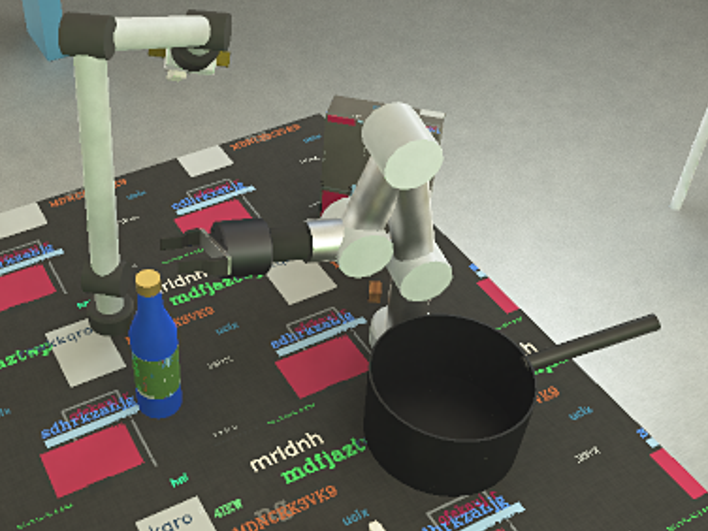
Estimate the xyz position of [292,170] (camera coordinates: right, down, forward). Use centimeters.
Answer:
(-10.5, -16.5, 165.2)

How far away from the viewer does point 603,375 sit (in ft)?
7.81

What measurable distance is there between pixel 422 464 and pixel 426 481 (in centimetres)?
3.3

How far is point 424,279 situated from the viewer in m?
1.25

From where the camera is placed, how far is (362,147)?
1.43 m

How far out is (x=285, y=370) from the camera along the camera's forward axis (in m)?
1.33

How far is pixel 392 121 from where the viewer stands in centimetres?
110.6

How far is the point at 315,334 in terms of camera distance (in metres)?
1.38

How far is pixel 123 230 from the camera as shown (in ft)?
4.95

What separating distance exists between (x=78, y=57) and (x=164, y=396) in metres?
0.45

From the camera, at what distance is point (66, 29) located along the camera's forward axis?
106.3cm

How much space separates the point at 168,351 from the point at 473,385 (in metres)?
0.42

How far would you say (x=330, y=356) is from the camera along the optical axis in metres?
1.35

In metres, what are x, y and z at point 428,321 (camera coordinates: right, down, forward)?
(0.093, 0.071, 1.271)

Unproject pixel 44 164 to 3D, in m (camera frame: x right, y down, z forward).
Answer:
(-0.942, -0.308, 2.808)
